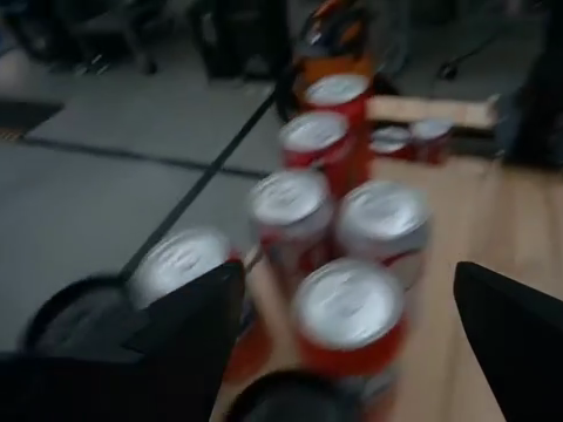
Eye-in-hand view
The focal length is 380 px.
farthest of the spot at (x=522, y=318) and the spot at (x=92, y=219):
The spot at (x=92, y=219)
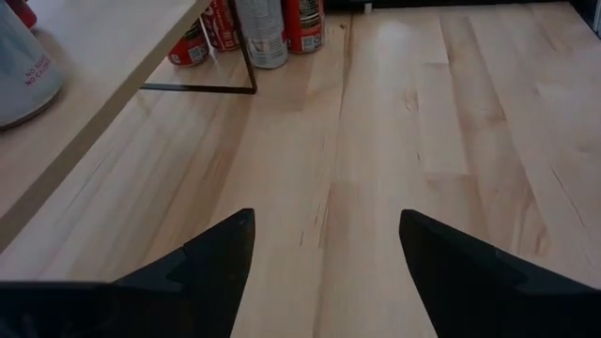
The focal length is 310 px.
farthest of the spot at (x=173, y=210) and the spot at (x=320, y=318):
The spot at (x=173, y=210)
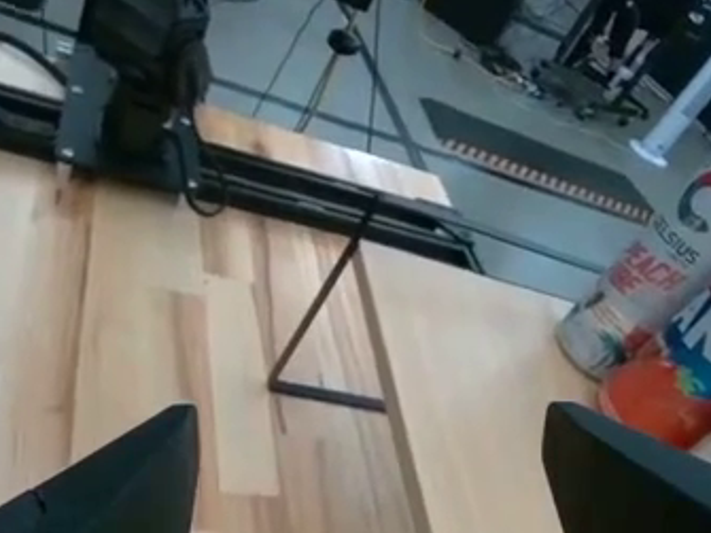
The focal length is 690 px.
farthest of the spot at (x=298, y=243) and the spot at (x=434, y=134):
The spot at (x=434, y=134)
